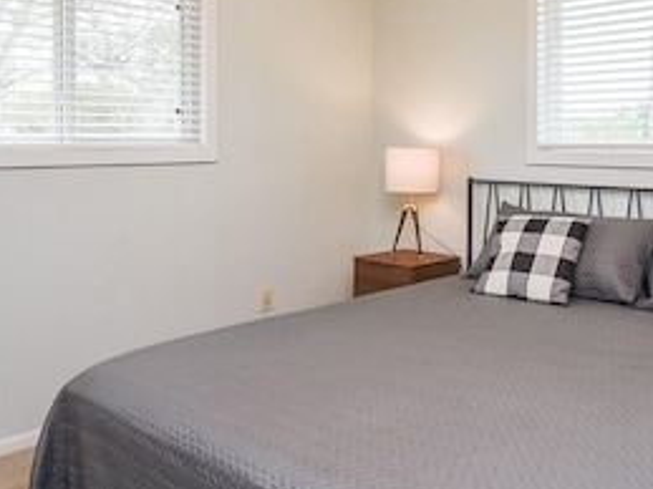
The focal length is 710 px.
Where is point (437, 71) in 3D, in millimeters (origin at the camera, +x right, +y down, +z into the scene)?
(631, -972, 3870)

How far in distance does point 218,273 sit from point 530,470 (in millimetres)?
2506

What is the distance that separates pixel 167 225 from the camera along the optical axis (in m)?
3.51

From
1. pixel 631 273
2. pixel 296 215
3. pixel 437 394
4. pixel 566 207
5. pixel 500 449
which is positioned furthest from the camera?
pixel 296 215

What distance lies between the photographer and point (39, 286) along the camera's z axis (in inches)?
124

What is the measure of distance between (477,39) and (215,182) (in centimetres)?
155

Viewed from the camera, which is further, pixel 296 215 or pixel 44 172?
pixel 296 215

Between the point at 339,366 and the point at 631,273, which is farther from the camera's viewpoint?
the point at 631,273

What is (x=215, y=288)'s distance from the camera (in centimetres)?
372

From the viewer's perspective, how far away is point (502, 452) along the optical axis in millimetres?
1500

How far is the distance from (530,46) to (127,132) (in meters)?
1.98

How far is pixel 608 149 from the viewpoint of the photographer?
3.16 m

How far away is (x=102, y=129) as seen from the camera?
3304 mm

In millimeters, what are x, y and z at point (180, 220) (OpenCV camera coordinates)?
(-677, -132, 3545)

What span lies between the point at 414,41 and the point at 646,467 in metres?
3.04

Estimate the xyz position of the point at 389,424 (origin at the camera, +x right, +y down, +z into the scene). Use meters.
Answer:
(0.15, 0.40, 1.67)

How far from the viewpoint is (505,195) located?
3.62 m

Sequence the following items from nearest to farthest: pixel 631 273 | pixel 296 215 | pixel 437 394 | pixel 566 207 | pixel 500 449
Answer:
pixel 500 449
pixel 437 394
pixel 631 273
pixel 566 207
pixel 296 215

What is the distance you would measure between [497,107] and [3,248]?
2345 mm

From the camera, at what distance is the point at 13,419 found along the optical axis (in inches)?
124

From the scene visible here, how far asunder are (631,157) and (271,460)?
2269 millimetres

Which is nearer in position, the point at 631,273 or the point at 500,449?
the point at 500,449

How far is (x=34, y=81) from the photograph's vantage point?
3073mm
